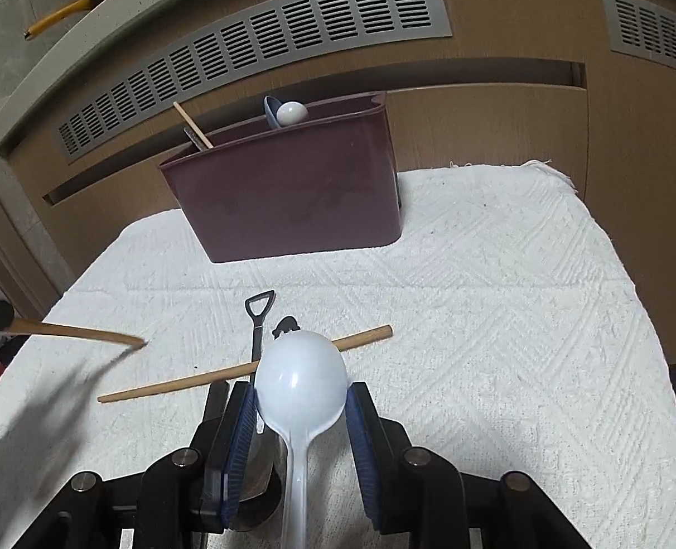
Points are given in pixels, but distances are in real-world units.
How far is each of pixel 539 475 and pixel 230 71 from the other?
436 mm

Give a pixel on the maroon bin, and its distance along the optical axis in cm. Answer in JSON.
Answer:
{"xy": [290, 193], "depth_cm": 24.7}

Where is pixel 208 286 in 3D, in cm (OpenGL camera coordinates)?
(-11.0, -0.9, -27.8)

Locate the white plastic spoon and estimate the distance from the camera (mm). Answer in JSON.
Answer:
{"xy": [302, 377], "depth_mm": 113}

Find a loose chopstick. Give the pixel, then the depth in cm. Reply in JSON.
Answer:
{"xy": [240, 369], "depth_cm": 19.1}

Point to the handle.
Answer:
[78,333]

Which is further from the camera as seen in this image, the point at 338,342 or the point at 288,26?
the point at 288,26

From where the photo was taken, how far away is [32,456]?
154 millimetres

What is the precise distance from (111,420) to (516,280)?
0.282m

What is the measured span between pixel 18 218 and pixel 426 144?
2.477ft

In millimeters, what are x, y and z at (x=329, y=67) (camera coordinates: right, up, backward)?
(-3, 221, -317)

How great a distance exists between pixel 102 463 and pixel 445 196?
34.6 centimetres

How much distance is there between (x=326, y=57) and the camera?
1.022ft

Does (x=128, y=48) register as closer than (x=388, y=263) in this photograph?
No

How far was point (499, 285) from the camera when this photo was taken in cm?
20.1

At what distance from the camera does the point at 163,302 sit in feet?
0.905

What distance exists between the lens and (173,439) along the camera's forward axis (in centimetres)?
16.0

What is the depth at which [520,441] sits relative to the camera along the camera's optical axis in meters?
0.123

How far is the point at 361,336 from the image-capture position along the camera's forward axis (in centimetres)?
19.1

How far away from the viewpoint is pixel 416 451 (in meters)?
0.079

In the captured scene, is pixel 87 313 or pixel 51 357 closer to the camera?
pixel 51 357
